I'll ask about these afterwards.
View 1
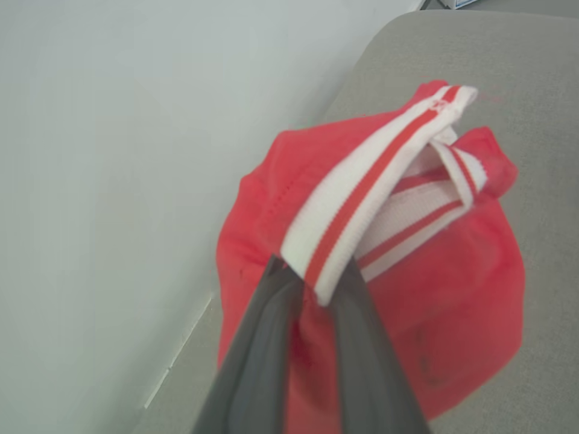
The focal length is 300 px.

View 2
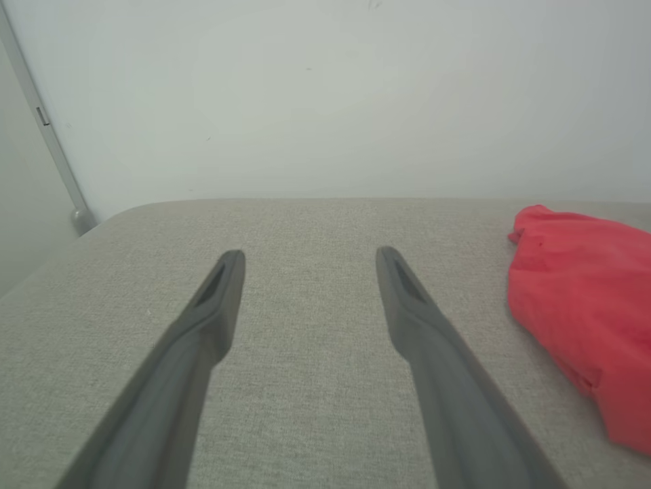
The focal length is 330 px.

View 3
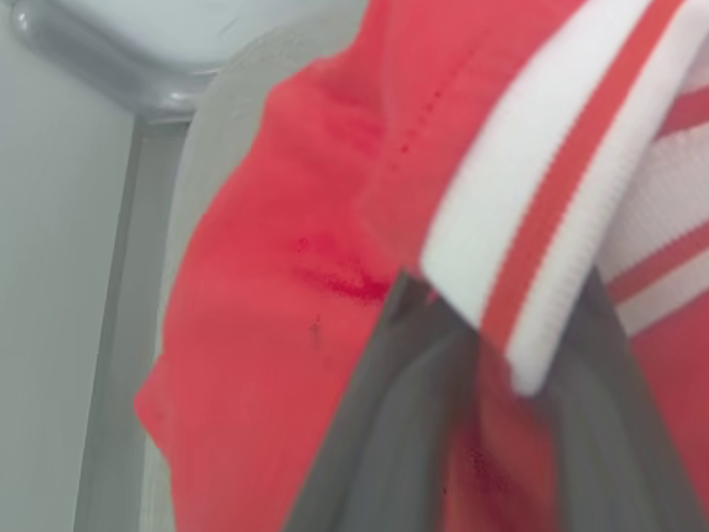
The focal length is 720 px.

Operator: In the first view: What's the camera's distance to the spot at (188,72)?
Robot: approx. 42.9 centimetres
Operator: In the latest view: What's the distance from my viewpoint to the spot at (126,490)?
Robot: approx. 67.2 centimetres
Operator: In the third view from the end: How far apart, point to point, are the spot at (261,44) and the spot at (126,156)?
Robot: approx. 27.3 centimetres
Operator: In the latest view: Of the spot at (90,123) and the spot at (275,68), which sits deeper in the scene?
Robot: the spot at (90,123)
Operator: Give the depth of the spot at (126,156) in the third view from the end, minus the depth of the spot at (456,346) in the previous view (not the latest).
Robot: 35.6 centimetres
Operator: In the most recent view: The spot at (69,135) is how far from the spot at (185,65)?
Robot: approx. 14.0 centimetres
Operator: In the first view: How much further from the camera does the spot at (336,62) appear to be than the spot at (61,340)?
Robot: approx. 14.4 centimetres
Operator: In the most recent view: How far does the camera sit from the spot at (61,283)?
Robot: approx. 69.7 centimetres
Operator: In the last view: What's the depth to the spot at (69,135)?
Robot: approx. 71.6 centimetres
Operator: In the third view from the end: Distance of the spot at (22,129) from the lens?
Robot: approx. 33.7 centimetres
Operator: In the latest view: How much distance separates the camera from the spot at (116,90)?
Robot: approx. 76.4 centimetres
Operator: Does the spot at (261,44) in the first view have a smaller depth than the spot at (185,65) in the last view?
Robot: yes
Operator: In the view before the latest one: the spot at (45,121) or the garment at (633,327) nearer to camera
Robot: the garment at (633,327)
